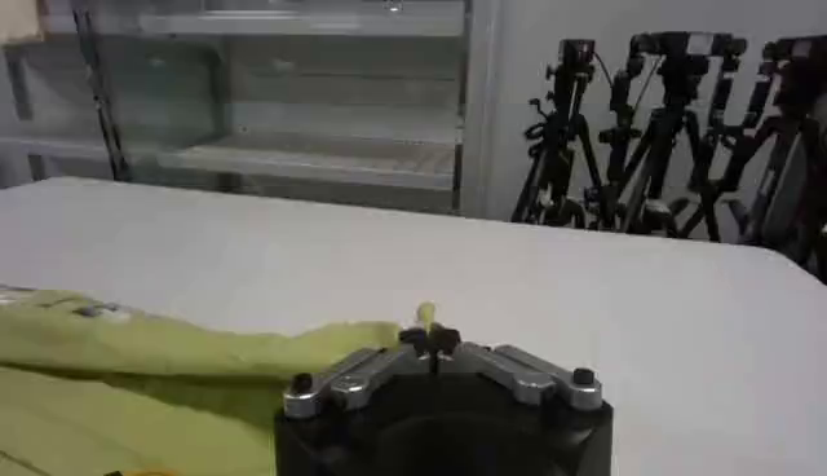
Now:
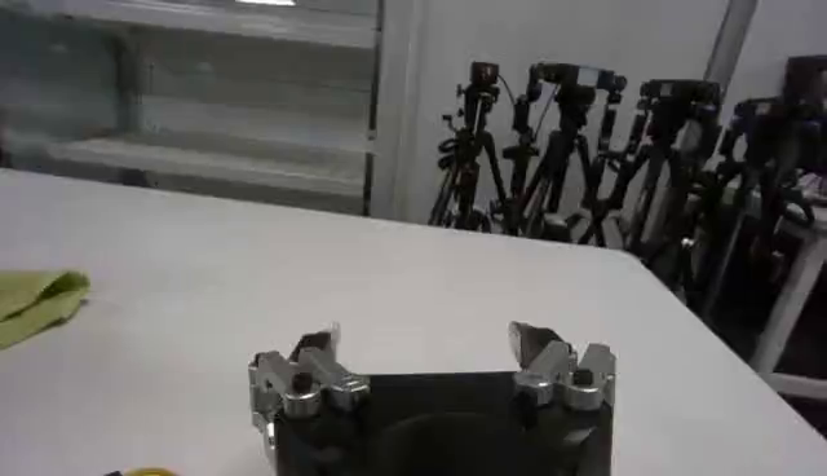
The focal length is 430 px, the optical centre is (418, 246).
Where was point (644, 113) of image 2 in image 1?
[768, 79]
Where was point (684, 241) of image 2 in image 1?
[824, 228]
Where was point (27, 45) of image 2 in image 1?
[140, 65]
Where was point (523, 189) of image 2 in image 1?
[622, 174]
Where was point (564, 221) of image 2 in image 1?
[667, 208]
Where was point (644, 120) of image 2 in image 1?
[767, 88]
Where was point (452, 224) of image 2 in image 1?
[542, 216]
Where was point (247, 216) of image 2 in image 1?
[347, 221]
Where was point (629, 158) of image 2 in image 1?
[748, 132]
